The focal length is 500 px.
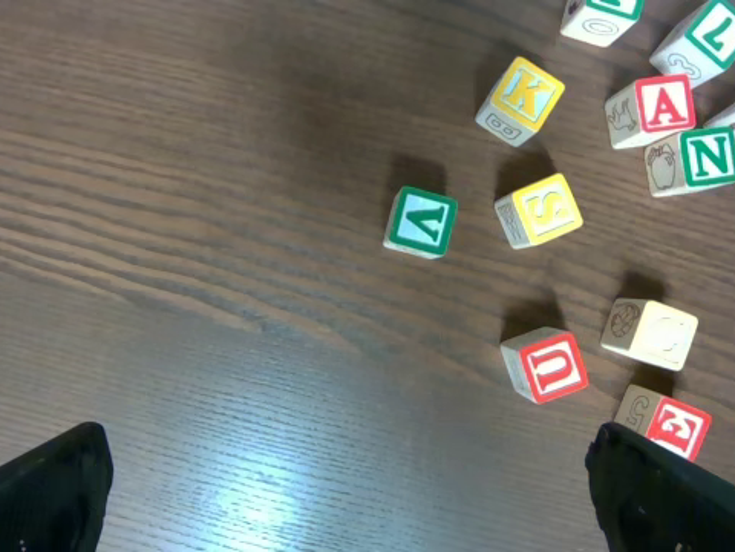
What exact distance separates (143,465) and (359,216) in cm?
18.8

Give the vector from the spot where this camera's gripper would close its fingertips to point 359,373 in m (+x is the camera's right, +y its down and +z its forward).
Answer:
(0.000, 0.022, 0.190)

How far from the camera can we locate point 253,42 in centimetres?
28.6

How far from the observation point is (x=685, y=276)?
29.8 cm

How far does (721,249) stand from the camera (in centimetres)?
30.0

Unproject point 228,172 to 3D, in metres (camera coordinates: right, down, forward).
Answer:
(-0.080, -0.060, 0.283)

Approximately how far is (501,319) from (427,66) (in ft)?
0.503

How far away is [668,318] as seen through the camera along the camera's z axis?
0.874 ft

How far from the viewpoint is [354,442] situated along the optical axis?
0.284 meters

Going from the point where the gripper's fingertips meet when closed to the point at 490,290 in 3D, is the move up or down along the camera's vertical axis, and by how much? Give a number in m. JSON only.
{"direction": "up", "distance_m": 0.026}

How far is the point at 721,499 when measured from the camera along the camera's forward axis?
6.8cm

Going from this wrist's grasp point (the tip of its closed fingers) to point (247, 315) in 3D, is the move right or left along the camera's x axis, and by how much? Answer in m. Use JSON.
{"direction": "left", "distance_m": 0.064}

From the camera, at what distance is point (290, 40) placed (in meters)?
0.288

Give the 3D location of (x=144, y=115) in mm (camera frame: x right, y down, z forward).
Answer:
(-129, -93, 281)

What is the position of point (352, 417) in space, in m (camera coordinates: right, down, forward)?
(-0.009, 0.081, 0.284)

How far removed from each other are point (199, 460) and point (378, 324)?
0.421ft

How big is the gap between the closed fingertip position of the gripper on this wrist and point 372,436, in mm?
198

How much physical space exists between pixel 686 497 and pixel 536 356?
193mm

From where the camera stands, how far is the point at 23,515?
70 mm

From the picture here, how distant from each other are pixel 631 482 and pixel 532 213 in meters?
0.193

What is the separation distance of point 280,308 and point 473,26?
0.657 feet

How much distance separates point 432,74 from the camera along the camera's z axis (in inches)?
11.51
